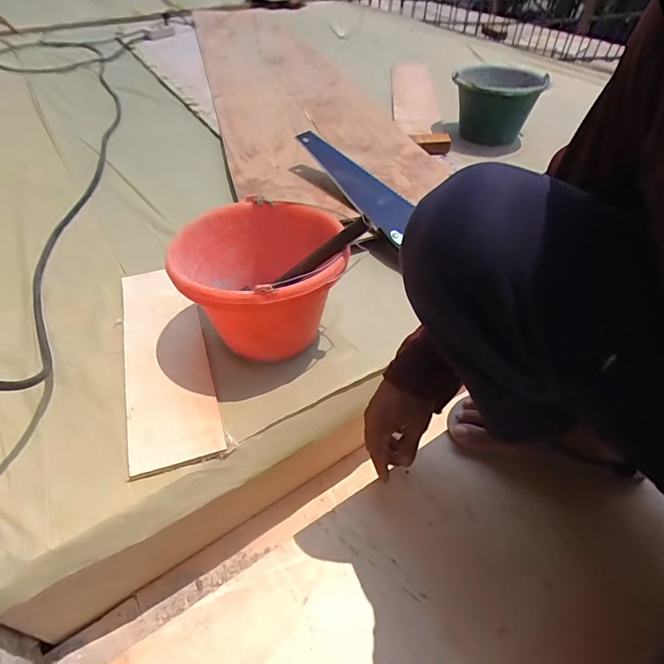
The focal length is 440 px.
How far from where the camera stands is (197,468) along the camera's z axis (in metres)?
0.558

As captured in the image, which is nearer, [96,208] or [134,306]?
[134,306]

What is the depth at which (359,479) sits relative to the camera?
0.798m

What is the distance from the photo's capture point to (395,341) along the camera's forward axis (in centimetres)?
70.6

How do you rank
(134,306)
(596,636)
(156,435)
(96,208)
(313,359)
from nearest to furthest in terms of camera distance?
1. (596,636)
2. (156,435)
3. (313,359)
4. (134,306)
5. (96,208)

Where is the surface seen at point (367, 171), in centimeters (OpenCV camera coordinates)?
(8.4, -38.3, 104.7)

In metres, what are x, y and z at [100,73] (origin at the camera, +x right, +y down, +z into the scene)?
(-0.842, -0.938, 1.593)

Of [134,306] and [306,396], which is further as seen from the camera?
[134,306]

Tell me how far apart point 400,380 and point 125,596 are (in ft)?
1.798

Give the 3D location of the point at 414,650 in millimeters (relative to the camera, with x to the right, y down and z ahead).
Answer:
(82, 319, 439)

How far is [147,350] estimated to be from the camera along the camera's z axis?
696mm

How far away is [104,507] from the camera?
1.711ft

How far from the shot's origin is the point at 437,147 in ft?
3.942

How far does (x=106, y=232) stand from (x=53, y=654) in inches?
29.34

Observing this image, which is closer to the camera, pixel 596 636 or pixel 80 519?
pixel 596 636

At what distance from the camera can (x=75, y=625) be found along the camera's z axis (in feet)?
2.062

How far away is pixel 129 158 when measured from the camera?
116.7 cm

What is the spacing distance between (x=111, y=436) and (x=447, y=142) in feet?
3.557

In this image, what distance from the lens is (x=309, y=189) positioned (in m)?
1.005

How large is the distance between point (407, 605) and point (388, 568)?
40 mm

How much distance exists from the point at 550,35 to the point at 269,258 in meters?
2.245

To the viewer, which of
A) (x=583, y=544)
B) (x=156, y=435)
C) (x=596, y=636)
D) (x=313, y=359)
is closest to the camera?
(x=596, y=636)

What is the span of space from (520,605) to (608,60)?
2.328 metres
